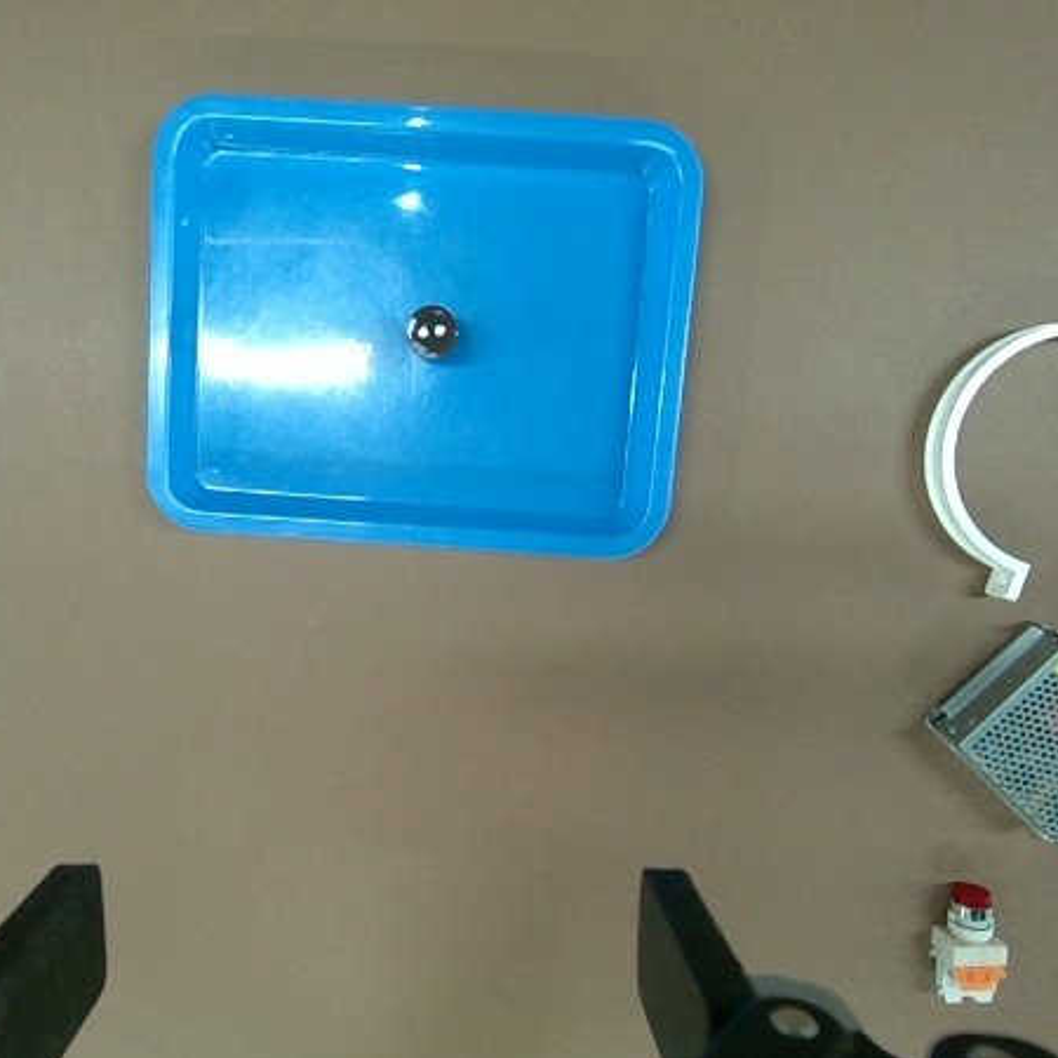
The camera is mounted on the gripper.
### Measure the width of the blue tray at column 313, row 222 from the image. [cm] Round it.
The blue tray at column 313, row 222: about 34 centimetres.

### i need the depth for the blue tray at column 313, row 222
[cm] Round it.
The depth is 58 centimetres.

